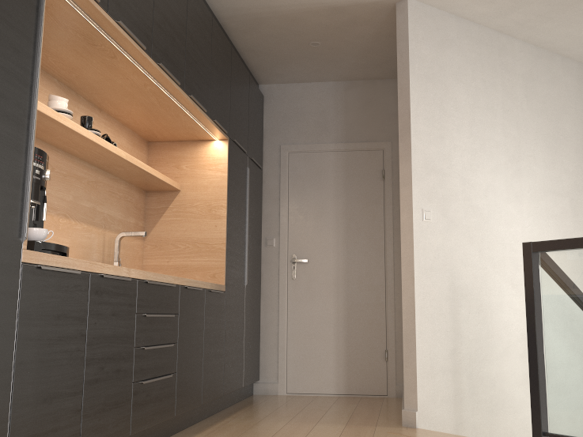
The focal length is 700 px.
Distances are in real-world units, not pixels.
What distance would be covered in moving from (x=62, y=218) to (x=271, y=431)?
1655 millimetres

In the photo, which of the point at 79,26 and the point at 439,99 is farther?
the point at 439,99

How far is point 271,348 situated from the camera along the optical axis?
594cm

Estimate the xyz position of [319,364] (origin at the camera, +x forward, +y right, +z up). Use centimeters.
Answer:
(586, 24, -121)

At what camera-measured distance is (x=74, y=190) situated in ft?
12.9

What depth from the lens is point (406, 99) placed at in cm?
445

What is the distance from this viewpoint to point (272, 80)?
20.2ft

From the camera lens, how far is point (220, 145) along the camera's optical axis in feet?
16.3

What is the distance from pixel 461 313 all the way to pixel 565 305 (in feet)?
4.16

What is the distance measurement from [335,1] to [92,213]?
2083 mm

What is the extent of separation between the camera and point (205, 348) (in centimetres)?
434

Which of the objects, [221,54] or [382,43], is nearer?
[221,54]

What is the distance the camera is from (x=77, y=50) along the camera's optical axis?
331 cm

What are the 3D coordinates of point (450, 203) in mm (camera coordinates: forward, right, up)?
(4535, 1031, 98)

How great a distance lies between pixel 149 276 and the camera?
3419 millimetres

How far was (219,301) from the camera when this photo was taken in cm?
468

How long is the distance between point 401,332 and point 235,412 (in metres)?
1.67

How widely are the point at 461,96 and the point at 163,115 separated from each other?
2.00 meters

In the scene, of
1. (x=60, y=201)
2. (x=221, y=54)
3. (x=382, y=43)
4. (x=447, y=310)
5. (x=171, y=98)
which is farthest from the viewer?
(x=382, y=43)

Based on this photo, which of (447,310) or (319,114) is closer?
(447,310)

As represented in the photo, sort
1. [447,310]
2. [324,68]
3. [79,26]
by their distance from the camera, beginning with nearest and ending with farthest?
[79,26], [447,310], [324,68]

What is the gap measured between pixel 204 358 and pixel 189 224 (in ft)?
3.37

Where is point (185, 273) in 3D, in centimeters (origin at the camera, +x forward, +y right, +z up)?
(488, -73, -38)
